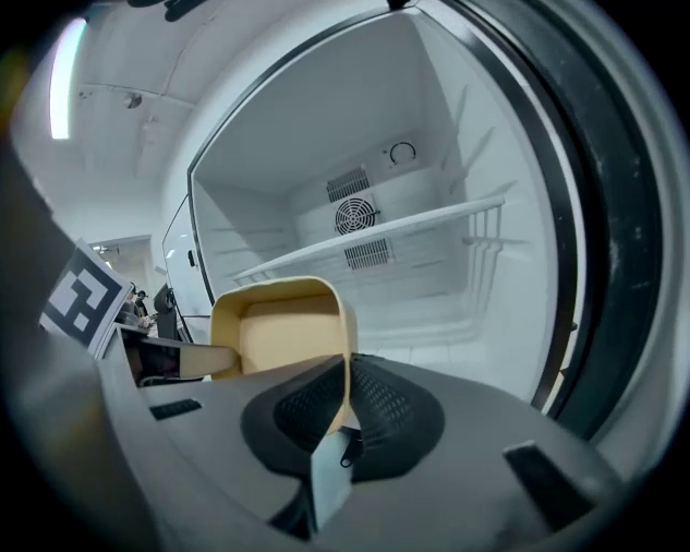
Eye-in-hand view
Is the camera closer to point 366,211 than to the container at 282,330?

no

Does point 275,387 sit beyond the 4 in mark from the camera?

no

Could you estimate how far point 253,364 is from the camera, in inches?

About 6.1 in.

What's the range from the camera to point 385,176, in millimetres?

Its depth is about 271 mm.

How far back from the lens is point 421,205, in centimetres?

Maybe 26.4 cm.

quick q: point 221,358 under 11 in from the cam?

yes

